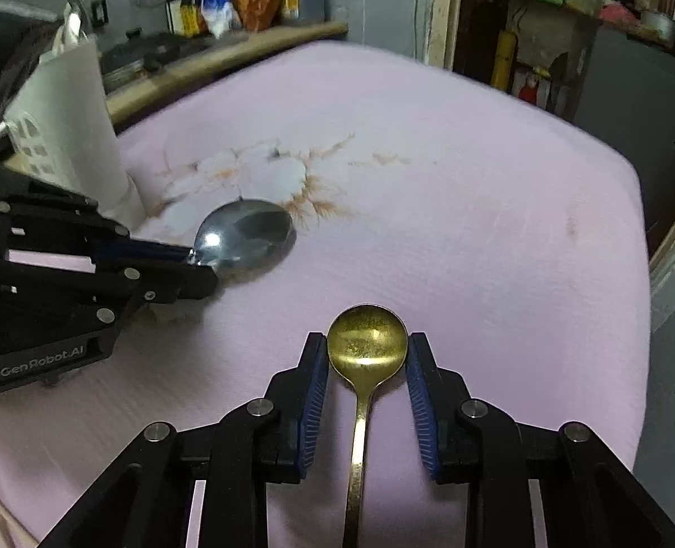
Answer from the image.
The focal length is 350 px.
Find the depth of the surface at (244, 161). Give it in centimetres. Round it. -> 24 cm
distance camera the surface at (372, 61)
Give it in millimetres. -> 369 mm
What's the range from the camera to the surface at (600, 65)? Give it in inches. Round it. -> 24 in
